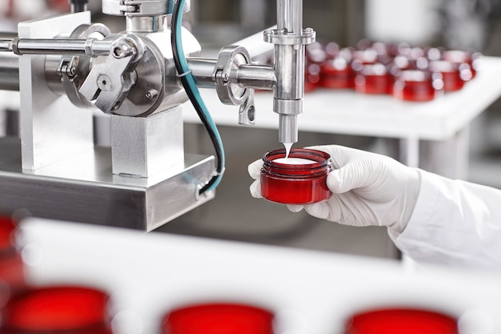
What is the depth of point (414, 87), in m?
2.789
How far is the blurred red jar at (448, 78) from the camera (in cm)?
294.5
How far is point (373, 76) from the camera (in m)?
2.961
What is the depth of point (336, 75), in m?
3.086
